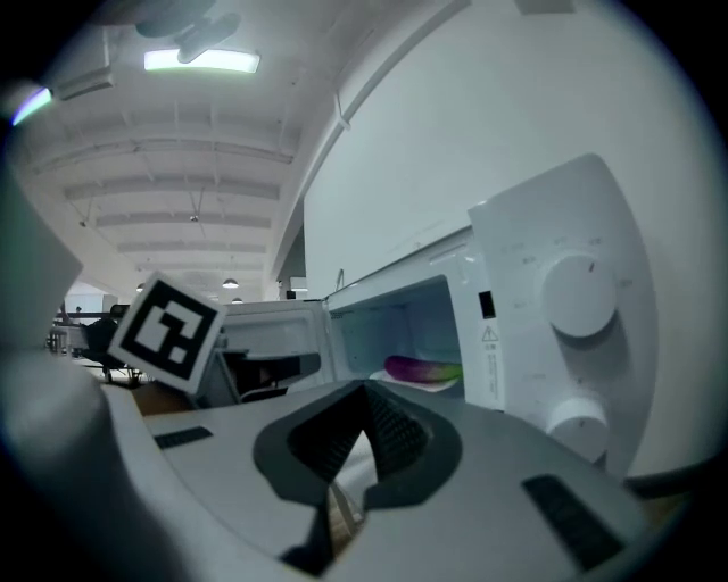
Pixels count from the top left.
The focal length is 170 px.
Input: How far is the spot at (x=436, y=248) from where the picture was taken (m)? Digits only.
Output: 0.153
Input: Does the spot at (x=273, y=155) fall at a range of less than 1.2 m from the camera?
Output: No
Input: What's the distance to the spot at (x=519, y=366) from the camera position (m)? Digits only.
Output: 0.080
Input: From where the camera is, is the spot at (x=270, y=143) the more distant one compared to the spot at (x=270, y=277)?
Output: No
